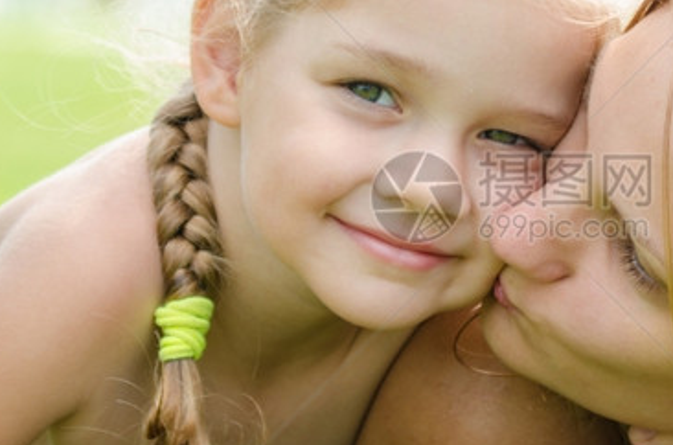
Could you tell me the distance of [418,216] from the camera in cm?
219

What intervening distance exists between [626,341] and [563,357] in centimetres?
12

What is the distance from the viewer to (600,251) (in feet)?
6.93

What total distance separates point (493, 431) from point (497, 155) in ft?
1.29

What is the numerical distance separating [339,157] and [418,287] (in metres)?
0.19

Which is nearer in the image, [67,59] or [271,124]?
[271,124]

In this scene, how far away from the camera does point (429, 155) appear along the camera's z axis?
2.18 m

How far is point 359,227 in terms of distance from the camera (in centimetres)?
225

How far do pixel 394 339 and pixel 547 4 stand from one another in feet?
1.83

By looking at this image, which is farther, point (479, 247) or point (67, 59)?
point (67, 59)

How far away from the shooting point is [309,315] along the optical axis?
97.3 inches

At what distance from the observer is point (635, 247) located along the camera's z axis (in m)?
2.06

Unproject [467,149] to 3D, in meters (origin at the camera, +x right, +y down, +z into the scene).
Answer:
(0.15, -0.09, 2.22)

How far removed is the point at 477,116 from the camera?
86.6 inches

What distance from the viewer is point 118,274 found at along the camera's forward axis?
2281 mm

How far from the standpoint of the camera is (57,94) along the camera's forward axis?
1076 centimetres

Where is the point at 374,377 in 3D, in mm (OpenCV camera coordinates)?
(51, 211, 2582)

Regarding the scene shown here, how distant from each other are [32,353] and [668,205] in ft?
2.50

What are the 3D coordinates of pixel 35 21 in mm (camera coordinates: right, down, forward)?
(-3031, -2041, 19544)

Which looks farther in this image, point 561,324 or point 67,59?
point 67,59

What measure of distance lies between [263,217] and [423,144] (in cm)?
23
